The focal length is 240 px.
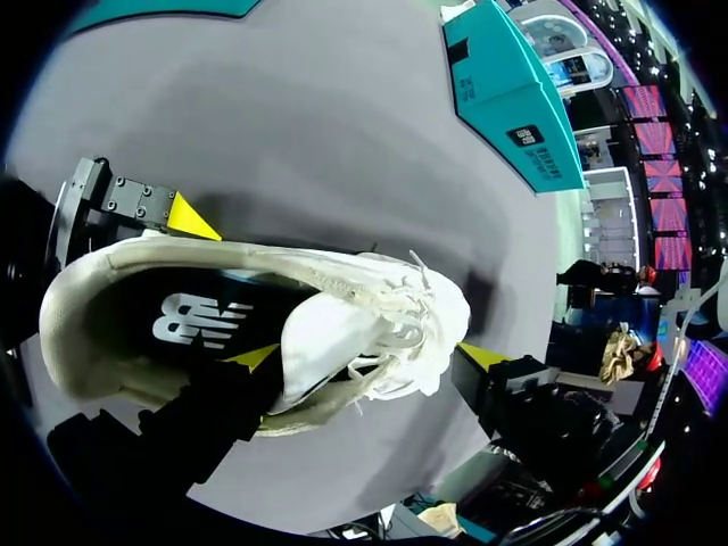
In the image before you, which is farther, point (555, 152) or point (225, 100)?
point (555, 152)

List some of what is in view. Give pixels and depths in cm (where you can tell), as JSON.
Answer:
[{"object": "tongue", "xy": [336, 342]}, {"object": "insole", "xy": [195, 324], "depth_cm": 10.4}]

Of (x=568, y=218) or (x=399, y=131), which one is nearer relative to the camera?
(x=399, y=131)

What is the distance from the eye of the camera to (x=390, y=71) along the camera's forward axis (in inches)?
9.06

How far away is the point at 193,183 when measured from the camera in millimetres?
132

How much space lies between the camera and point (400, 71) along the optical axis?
0.785 ft

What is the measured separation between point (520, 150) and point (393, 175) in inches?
11.60

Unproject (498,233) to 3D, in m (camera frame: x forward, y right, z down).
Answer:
(0.351, 0.212, -0.045)

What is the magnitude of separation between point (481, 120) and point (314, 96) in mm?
256

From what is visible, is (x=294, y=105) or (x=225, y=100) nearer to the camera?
(x=225, y=100)

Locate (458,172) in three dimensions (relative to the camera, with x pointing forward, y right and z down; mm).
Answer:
(292, 121, -119)

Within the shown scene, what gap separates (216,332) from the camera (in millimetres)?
112

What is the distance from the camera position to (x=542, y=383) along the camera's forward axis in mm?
61

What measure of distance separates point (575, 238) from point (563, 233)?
1.277 m

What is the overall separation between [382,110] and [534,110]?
223 millimetres

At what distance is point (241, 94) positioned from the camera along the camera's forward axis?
144mm

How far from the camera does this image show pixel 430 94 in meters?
0.268

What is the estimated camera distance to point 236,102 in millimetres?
143
